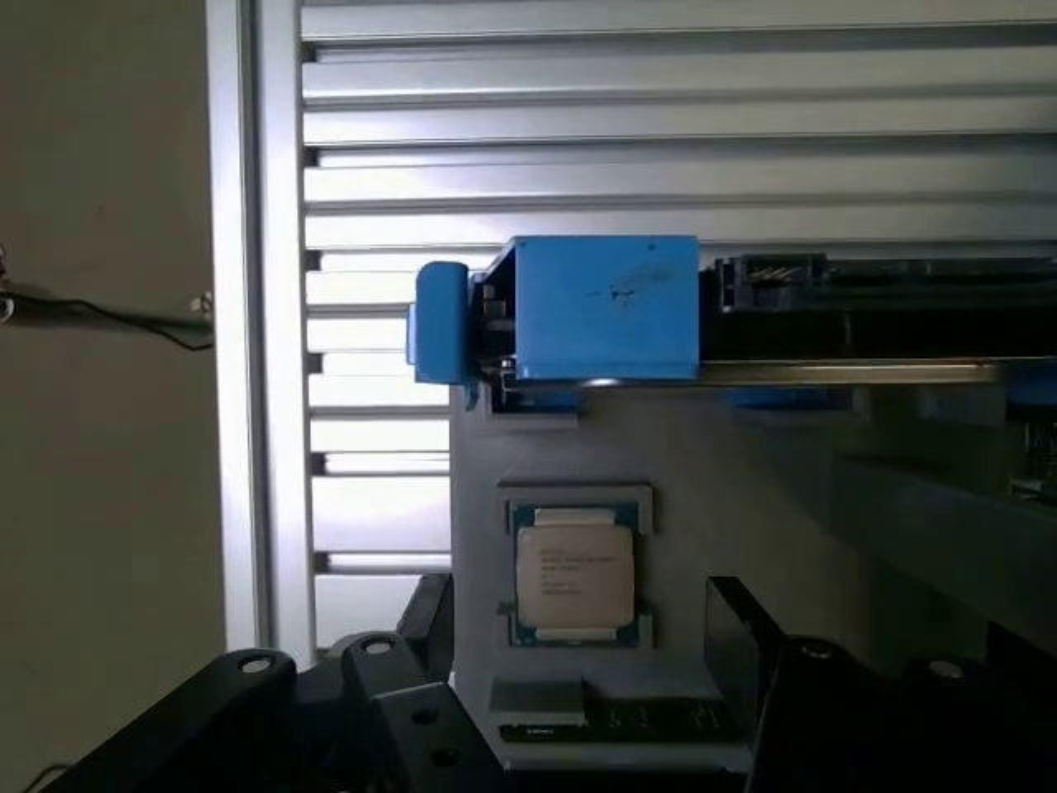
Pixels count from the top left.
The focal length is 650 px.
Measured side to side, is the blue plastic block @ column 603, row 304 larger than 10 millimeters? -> Yes.
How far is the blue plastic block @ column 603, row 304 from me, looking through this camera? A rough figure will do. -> That's 89 millimeters.
